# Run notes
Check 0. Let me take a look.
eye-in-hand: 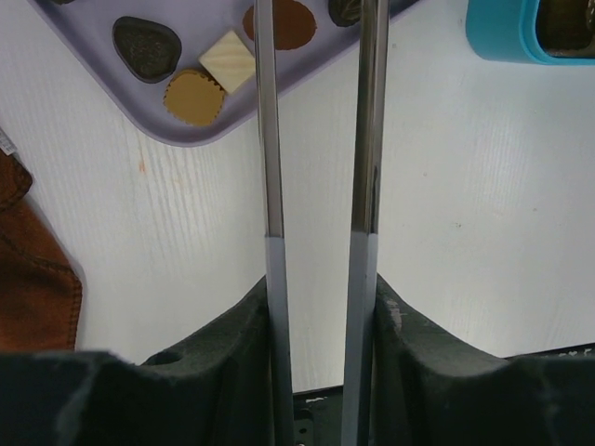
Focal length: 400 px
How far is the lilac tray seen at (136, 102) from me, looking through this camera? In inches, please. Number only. 9
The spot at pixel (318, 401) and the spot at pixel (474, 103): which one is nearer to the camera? spot at pixel (474, 103)
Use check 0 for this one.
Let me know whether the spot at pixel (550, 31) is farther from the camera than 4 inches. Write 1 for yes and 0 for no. 1
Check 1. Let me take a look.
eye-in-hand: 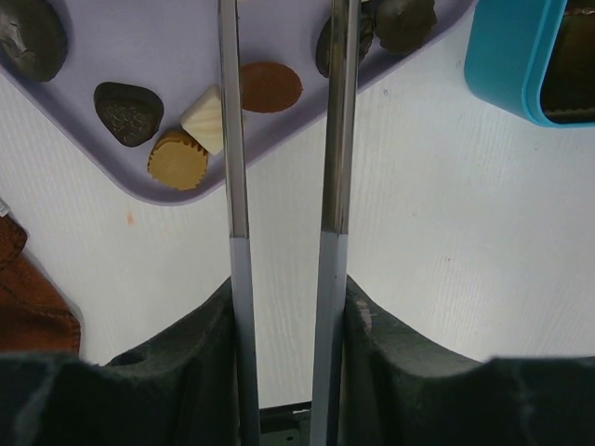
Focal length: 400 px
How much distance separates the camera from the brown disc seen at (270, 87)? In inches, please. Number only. 8
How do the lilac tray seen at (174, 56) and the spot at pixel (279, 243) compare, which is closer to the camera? lilac tray seen at (174, 56)
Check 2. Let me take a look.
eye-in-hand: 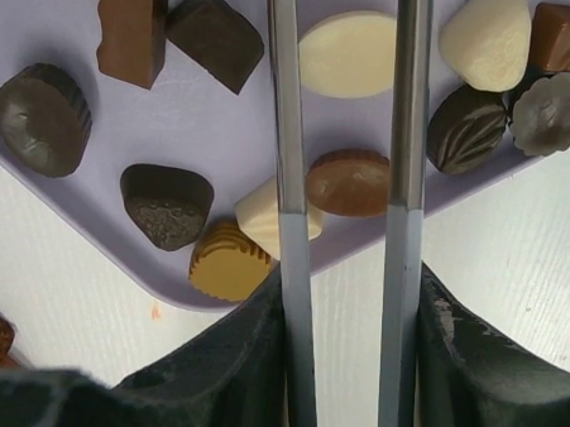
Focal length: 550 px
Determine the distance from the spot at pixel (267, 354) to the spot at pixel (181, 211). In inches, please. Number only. 5
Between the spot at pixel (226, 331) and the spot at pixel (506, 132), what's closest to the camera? spot at pixel (226, 331)
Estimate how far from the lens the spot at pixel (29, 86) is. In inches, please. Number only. 7
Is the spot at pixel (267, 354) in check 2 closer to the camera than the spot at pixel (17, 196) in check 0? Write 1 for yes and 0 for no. 1
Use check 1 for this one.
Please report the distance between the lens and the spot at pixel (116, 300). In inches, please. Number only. 11
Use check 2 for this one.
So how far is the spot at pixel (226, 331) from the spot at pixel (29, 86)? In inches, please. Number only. 4
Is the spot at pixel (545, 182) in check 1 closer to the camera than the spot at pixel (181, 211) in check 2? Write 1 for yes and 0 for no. 0
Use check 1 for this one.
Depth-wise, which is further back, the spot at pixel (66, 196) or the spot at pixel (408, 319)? spot at pixel (408, 319)
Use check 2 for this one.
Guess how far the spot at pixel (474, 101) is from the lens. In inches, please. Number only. 7
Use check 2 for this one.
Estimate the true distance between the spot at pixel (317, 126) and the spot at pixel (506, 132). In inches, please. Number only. 3
